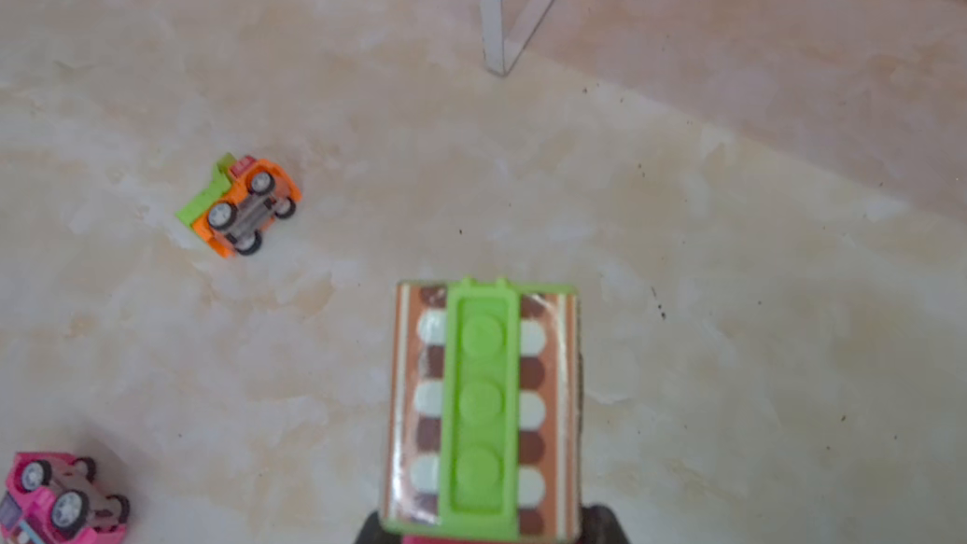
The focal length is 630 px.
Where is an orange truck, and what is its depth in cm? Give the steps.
Pixel: (250, 193)
Edges: (204, 240), (276, 165)
Span in pixels = sqrt((276 - 204)^2 + (240 - 165)^2) = 104 px
Actual span ≈ 4.6 cm
Distance = focal length * actual span / span in pixels = 630 * 4.6 / 104 = 27.9 cm
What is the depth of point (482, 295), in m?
0.08
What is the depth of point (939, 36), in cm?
33.6
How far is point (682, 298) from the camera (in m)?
0.28
